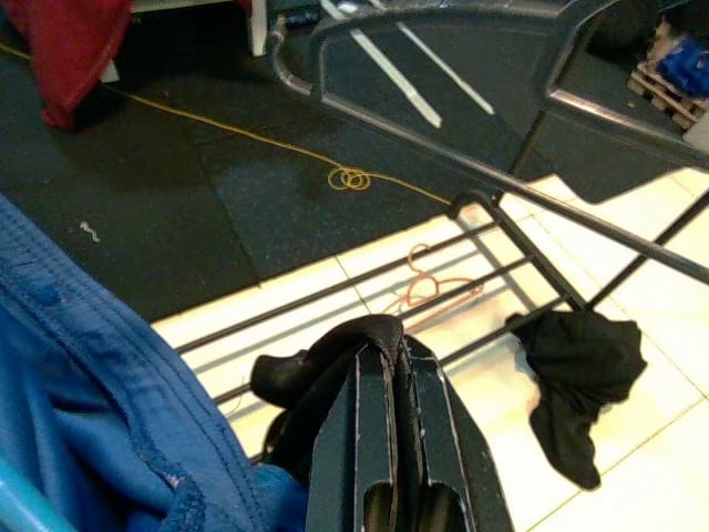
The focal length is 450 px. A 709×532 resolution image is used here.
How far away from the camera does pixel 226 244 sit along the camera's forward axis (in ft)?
3.17

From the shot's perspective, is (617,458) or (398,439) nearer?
(398,439)

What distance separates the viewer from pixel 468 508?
0.219ft

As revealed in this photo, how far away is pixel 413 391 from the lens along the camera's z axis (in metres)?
0.09

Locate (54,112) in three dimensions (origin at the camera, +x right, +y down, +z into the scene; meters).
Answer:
(-0.711, -0.359, 1.052)

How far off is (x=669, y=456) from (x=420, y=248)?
0.62 m

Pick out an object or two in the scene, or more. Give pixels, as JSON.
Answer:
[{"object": "pink hanger", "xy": [427, 292]}]

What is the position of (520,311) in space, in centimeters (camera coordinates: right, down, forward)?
(35.1, 10.1, 97.7)

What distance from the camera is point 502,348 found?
3.032 ft

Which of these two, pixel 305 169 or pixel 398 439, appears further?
pixel 305 169

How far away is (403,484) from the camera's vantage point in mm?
74

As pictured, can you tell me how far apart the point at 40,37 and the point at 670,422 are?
4.989ft

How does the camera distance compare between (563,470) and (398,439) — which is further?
(563,470)

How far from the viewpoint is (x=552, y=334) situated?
0.84 metres

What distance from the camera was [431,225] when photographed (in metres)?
1.08

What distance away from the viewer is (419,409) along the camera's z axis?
0.08 m

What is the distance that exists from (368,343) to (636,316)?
1110 mm

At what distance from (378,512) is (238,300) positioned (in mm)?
870
